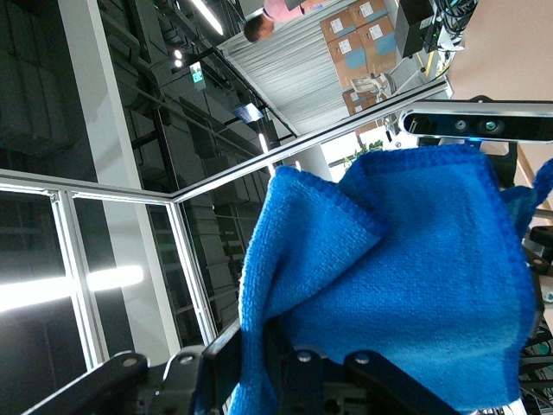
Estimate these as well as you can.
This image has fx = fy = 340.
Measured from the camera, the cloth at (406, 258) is 147 mm away.
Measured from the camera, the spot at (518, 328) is 139 mm away.
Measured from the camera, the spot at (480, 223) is 145 mm away.
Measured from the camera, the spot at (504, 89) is 708 mm away.
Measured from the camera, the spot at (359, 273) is 148 mm away.
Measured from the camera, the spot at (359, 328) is 147 mm away.
